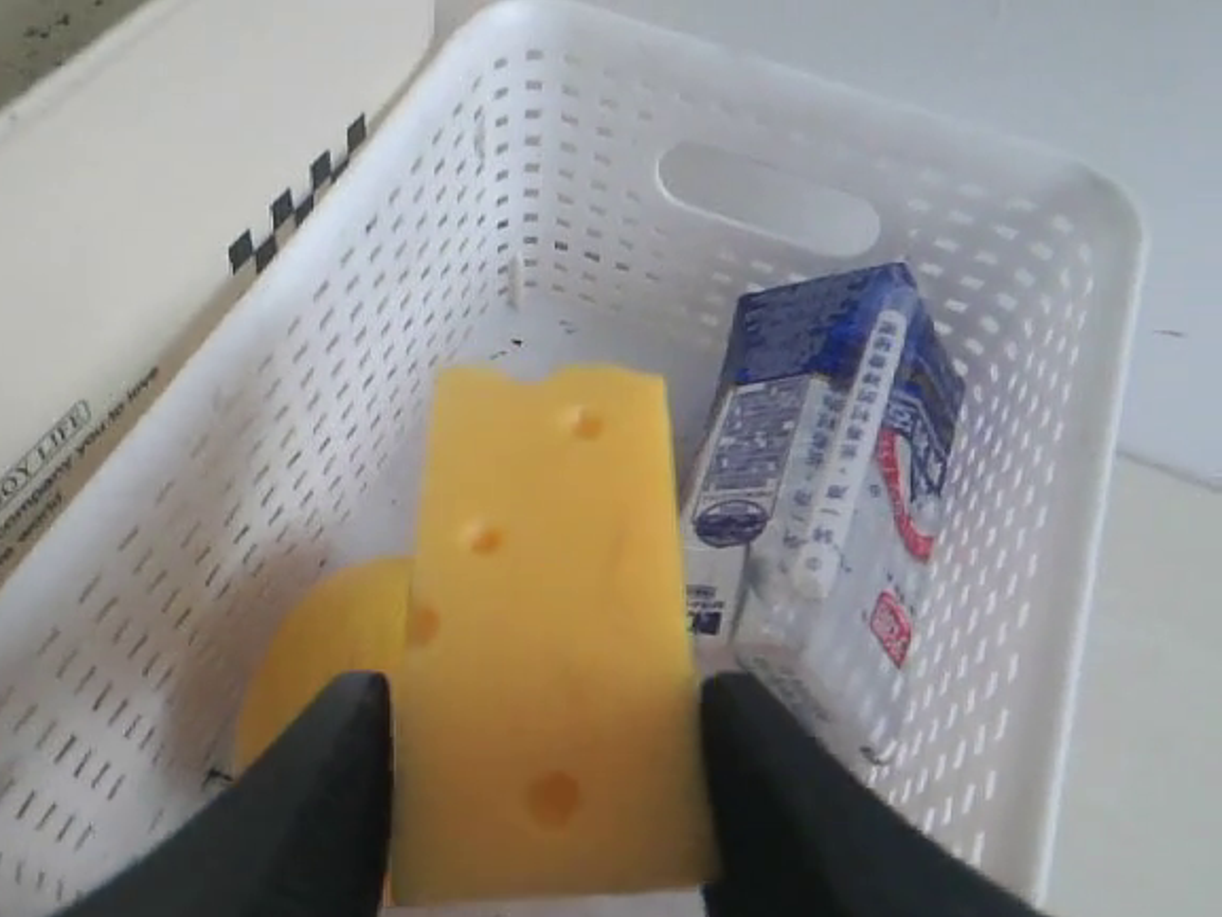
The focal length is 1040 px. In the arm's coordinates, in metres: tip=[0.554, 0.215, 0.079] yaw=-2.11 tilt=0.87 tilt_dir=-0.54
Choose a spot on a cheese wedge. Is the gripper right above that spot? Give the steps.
Cheese wedge: at (545, 670)
Spot straight below the gripper: (553, 751)
Offset right in the image ≈ 0.000 m
Offset up in the image ≈ 0.004 m
Image right, in the arm's axes = (cos(yaw), sin(yaw)) = (cos(-2.11), sin(-2.11)) = (-0.513, -0.858)
Image up, in the arm's axes = (-sin(yaw), cos(yaw)) = (0.858, -0.513)
Move = offset right * image right + offset up * image up = 0.000 * (-0.513, -0.858) + 0.004 * (0.858, -0.513) = (0.003, -0.002) m
Target = tip + move = (0.554, 0.215) + (0.003, -0.002) = (0.557, 0.213) m
Length of the move = sqrt(0.003^2 + (-0.002)^2) = 0.004 m
Lined up (within 0.02 m)? 0.004 < 0.02, so yes
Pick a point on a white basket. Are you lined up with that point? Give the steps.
White basket: at (399, 312)
Spot straight below the gripper: (553, 751)
Offset right in the image ≈ -0.033 m
Offset up in the image ≈ 0.118 m
Image right, in the arm's axes = (cos(yaw), sin(yaw)) = (cos(-2.11), sin(-2.11)) = (-0.513, -0.858)
Image up, in the arm's axes = (-sin(yaw), cos(yaw)) = (0.858, -0.513)
Move = offset right * image right + offset up * image up = -0.033 * (-0.513, -0.858) + 0.118 * (0.858, -0.513) = (0.118, -0.032) m
Target = tip + move = (0.554, 0.215) + (0.118, -0.032) = (0.672, 0.183) m
Length of the move = sqrt(0.118^2 + (-0.032)^2) = 0.122 m
Lined up (within 0.02 m)? 0.122 >= 0.02, so no
